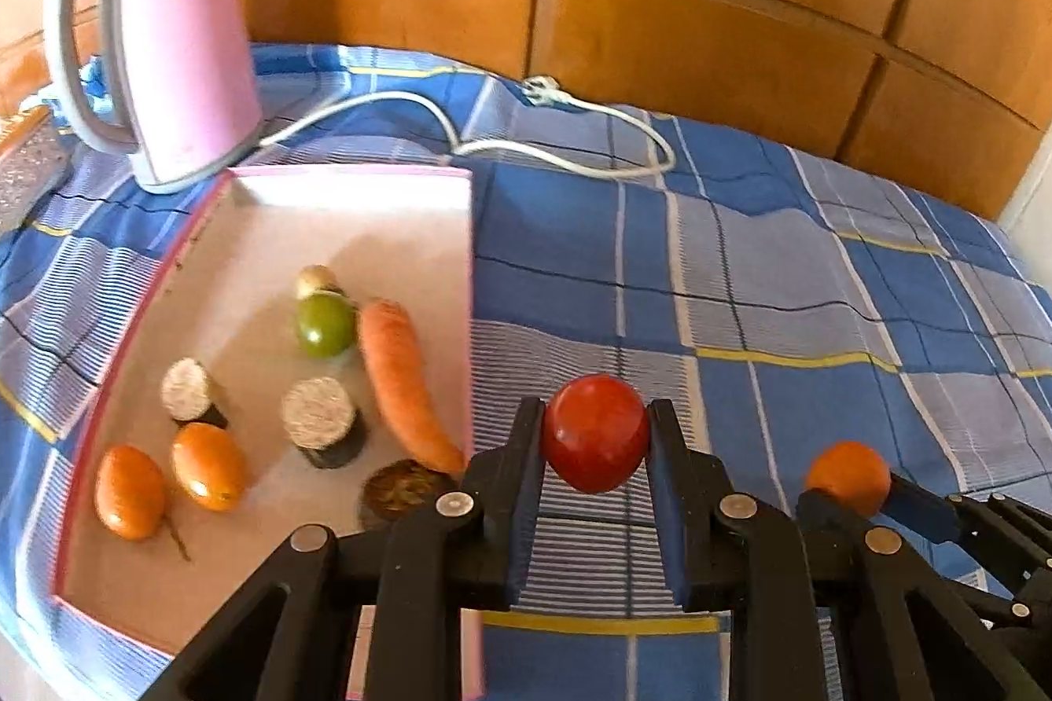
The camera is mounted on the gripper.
With y pointing up, when moving the mouse from the carrot to the red tomato @ (594, 442), is the vertical offset negative or positive?
A. negative
B. positive
A
Which side of the carrot, left or right in the image, would need padding to protect it from a sideways knock against the red tomato @ (594, 442)?
A. left
B. right
B
To keep a tool well away from the red tomato @ (594, 442), on which side of the carrot should it wait, left or right in the image?
A. right
B. left
B
Would the carrot need a longer hook than the red tomato @ (594, 442) to pull it in to the camera?
A. yes
B. no
A
